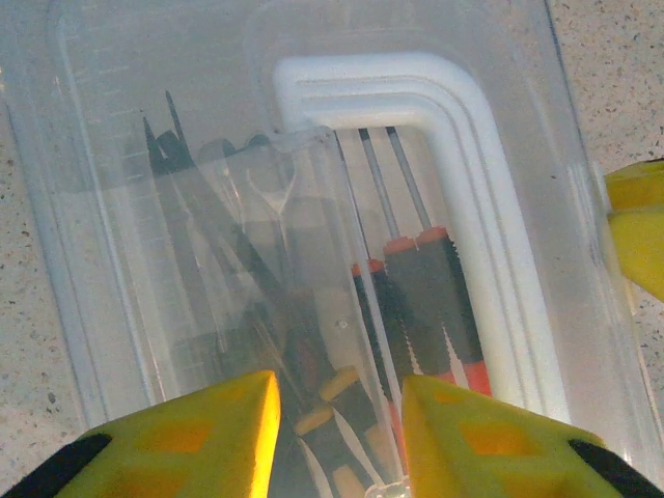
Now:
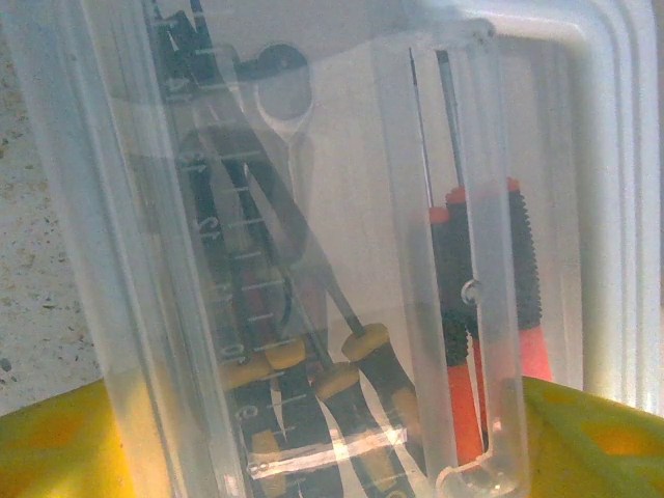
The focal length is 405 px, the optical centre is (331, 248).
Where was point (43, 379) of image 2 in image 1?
[76, 410]
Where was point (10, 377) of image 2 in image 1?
[55, 408]
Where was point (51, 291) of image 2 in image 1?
[80, 339]
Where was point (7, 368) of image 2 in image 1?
[52, 400]
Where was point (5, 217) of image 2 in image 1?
[50, 285]
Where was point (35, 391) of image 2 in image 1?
[72, 420]
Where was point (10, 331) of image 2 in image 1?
[54, 371]
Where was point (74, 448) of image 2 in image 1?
on the gripper
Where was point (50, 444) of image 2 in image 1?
on the gripper
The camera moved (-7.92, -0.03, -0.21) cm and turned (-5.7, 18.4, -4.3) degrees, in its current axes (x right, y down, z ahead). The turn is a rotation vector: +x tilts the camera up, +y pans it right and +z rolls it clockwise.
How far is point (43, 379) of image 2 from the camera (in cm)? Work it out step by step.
In image 1: (76, 410)
Lens distortion: small
Corrected for the turn = (76, 410) rotated by (5.7, -18.4, 4.3) degrees = (-160, 379)
Shift in x = -160 - 43 = -203 px
Pixels from centre = -160 - 331 = -491 px
Depth = (focal length × move right - pixels from centre × move ahead) / shift = (405 × (-7.92) - (-491) × (-0.21)) / (-203) = (-3207.6 - 103.11) / (-203) = -3310.71 / (-203) = 16.3 cm
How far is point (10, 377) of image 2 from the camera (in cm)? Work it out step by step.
In image 1: (55, 408)
Lens distortion: small
Corrected for the turn = (55, 408) rotated by (5.7, -18.4, 4.3) degrees = (-197, 377)
Shift in x = -197 - 10 = -207 px
Pixels from centre = -197 - 331 = -528 px
Depth = (focal length × move right - pixels from centre × move ahead) / shift = (405 × (-7.92) - (-528) × (-0.21)) / (-207) = (-3207.6 - 110.88) / (-207) = -3318.48 / (-207) = 16.0 cm
